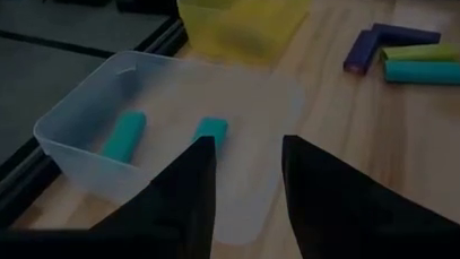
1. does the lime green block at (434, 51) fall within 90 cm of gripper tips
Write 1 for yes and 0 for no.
1
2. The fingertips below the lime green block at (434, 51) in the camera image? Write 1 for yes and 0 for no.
1
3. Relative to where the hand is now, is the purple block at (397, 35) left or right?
right
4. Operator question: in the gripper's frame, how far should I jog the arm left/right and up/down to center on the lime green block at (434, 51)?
right 22.5 cm, down 4.2 cm
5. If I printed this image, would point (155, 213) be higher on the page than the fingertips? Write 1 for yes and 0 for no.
0
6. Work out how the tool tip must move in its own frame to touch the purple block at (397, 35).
right 20.4 cm, down 3.4 cm, forward 33.5 cm
